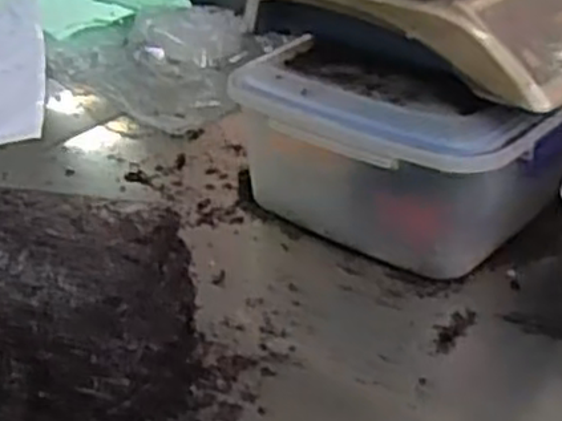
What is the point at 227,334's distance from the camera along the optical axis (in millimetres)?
797

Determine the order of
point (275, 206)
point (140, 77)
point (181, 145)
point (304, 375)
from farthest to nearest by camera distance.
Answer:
1. point (140, 77)
2. point (181, 145)
3. point (275, 206)
4. point (304, 375)

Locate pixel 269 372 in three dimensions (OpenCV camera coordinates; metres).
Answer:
(-0.011, 0.137, 0.757)

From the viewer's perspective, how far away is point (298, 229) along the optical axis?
0.940 metres

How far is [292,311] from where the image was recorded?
828 millimetres

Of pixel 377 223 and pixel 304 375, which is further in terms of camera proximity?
pixel 377 223

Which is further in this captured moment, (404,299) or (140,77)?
(140,77)

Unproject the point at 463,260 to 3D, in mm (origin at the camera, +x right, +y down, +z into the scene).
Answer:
(168, 47, 853)

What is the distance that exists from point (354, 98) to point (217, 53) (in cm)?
49.9

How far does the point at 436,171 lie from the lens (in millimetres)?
814

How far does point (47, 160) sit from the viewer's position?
107.4cm

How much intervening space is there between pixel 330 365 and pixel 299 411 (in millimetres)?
60

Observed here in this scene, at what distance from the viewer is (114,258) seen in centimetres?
64.7

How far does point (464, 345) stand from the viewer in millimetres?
789

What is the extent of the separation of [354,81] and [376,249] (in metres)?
0.166

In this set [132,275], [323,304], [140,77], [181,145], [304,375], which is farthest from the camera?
[140,77]

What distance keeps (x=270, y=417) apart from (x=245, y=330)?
11.0cm

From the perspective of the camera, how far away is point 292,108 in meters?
0.848

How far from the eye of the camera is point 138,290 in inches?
25.93

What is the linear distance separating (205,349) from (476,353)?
23.1 cm

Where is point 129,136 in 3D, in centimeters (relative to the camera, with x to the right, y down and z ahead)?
(-19.6, -9.6, 113.6)

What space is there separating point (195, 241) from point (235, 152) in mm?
194

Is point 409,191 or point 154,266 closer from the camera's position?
point 154,266
